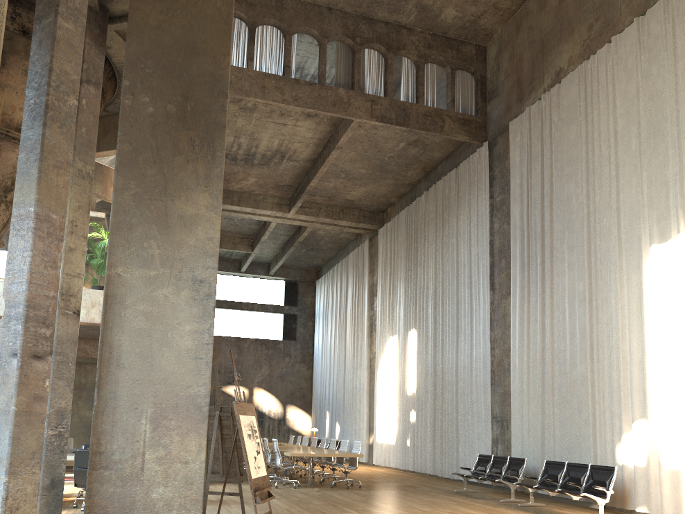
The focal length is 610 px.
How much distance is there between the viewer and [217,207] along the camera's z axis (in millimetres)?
6624

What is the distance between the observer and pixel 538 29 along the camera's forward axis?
48.9 ft

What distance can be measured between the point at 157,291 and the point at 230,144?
501 inches

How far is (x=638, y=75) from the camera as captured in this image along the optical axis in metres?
11.3

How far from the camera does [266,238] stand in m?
26.9

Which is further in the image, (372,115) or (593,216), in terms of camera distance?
(372,115)

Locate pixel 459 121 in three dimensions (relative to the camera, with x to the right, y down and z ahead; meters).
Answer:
(3.02, -3.48, 16.38)

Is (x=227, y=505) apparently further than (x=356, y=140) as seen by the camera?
No

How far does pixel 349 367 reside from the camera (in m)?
24.6

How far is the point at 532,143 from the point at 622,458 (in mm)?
7262

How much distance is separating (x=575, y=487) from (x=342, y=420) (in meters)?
15.5

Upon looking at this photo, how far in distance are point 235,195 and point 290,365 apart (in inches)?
453

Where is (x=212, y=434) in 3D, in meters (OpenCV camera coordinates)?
(-1.78, 2.41, 8.09)

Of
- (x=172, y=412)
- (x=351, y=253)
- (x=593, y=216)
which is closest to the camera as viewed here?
(x=172, y=412)

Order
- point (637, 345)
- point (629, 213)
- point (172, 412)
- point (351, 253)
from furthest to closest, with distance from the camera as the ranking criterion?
point (351, 253), point (629, 213), point (637, 345), point (172, 412)

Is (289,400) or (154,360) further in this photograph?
(289,400)

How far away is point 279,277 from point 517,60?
18044mm

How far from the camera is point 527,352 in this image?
1304 cm

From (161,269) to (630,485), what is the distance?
844cm

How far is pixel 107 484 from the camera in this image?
5580 millimetres

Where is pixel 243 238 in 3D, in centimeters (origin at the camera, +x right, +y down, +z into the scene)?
(-431, -79, 2690)

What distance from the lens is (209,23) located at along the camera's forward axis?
7142 millimetres

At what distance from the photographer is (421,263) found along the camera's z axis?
19.1 metres
